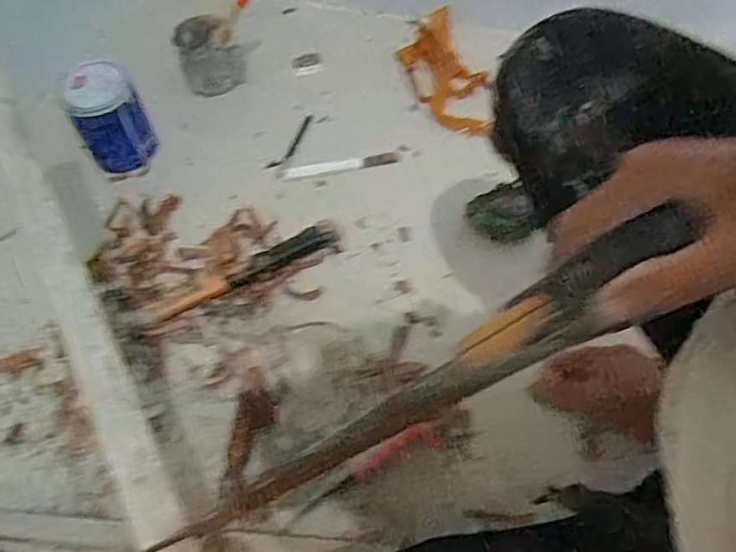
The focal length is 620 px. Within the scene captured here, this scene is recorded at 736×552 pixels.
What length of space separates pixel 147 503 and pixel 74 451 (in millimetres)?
299

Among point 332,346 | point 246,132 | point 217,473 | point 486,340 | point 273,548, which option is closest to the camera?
point 486,340

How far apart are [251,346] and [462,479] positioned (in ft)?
0.964

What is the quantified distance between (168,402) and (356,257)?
303 mm

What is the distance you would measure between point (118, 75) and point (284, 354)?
0.455 meters

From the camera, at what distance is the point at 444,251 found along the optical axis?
0.837 meters

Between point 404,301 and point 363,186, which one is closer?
point 404,301

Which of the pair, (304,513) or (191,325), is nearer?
(304,513)

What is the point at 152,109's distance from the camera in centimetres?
97.7

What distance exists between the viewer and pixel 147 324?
2.536ft

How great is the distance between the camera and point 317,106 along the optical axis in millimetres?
1000

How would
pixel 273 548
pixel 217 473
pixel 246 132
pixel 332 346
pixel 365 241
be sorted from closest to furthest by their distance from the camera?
pixel 273 548 < pixel 217 473 < pixel 332 346 < pixel 365 241 < pixel 246 132

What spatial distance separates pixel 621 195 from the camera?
0.324 meters

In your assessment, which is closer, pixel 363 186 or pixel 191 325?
pixel 191 325

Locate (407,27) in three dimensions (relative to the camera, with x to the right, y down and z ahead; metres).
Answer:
(0.068, -0.438, 1.107)

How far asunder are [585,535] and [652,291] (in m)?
0.172

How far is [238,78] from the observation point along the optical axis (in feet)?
3.341

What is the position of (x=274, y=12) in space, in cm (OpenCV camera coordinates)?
(-16.4, -46.2, 108.4)

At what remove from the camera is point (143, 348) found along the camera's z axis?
758 millimetres

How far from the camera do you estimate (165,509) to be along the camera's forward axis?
1.488 ft

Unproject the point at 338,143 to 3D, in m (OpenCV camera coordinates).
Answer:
(-0.045, -0.204, 0.957)

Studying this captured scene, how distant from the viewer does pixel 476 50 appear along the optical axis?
1.047m

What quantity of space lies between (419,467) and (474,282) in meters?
0.247
